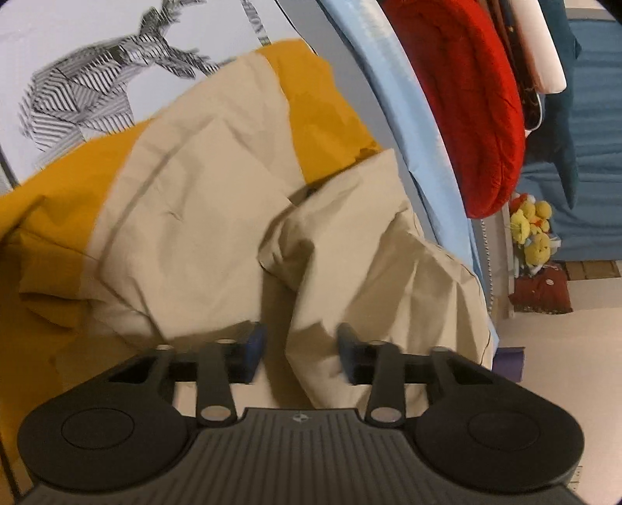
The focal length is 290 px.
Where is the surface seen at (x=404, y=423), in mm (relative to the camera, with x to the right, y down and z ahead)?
(24, 39, 57)

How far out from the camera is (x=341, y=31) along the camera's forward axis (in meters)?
0.34

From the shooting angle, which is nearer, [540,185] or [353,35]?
[353,35]

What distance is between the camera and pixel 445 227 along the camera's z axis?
0.57 meters

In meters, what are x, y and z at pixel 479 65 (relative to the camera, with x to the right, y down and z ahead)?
(0.328, -0.359, 0.370)

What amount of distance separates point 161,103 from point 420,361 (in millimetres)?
210

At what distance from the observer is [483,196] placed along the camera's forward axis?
56.8 centimetres

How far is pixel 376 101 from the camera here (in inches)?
15.94

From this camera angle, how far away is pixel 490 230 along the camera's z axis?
3.737 feet

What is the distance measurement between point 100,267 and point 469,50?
61.0cm

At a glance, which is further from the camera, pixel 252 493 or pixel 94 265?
pixel 94 265

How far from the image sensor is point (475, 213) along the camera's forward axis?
619 mm

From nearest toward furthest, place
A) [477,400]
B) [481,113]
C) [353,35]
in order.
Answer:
[477,400]
[353,35]
[481,113]

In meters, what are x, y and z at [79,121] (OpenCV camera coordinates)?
(-0.133, -0.082, 0.118)

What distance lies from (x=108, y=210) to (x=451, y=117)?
61.7 centimetres

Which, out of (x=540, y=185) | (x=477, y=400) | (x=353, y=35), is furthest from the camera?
(x=540, y=185)

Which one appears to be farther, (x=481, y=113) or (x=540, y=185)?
(x=540, y=185)

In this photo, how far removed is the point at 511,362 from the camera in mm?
1179

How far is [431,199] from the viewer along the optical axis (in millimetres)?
522

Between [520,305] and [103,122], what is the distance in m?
1.74

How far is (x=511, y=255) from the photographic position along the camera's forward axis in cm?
113.7

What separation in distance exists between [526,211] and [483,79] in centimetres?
103.3

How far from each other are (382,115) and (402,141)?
63 mm
